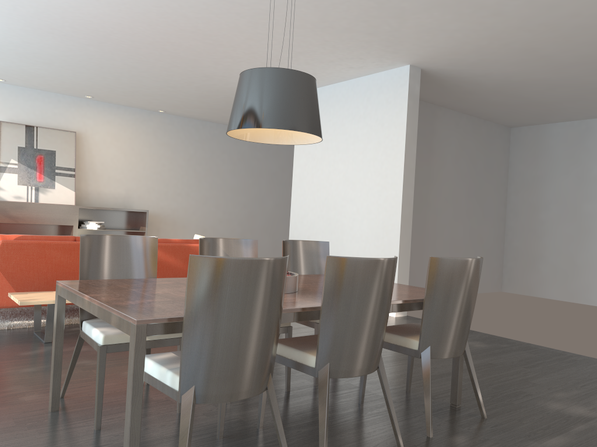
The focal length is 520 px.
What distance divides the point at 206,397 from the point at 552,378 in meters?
3.16

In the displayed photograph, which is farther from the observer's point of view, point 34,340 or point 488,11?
point 488,11

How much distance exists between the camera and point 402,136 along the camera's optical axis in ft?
21.2

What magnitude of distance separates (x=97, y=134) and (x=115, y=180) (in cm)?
93

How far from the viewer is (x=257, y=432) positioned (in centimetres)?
270

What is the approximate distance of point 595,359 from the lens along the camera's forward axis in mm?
4763

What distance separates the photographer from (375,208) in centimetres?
676

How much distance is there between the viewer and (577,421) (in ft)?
10.3

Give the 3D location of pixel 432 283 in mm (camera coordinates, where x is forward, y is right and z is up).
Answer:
(2871, 746, -360)

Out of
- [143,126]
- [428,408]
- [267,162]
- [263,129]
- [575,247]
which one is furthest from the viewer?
[267,162]

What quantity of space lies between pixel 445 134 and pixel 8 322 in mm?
6842

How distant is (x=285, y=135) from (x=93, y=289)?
58.0 inches

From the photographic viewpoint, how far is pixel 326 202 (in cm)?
751

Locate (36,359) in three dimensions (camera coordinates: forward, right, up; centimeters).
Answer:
(377, -191, -102)

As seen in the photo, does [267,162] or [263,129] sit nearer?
[263,129]

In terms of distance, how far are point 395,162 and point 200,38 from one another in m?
2.77

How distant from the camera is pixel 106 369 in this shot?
3.63 meters

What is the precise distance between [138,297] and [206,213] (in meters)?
8.79

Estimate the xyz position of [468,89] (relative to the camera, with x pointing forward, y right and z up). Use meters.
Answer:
(7.39, 2.43, 1.86)

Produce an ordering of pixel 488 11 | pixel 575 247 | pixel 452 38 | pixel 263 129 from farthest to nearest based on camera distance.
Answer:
1. pixel 575 247
2. pixel 452 38
3. pixel 488 11
4. pixel 263 129

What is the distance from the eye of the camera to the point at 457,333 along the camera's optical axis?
2.95 m

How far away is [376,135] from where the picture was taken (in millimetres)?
6803

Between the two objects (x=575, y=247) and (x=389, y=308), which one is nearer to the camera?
(x=389, y=308)
